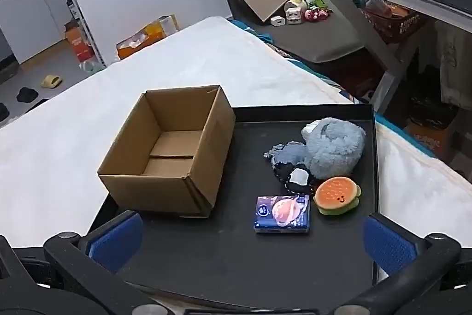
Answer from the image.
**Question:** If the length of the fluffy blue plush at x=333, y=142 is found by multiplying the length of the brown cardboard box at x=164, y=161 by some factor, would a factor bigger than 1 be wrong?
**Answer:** yes

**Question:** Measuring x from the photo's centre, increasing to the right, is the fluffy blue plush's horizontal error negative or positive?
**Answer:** positive

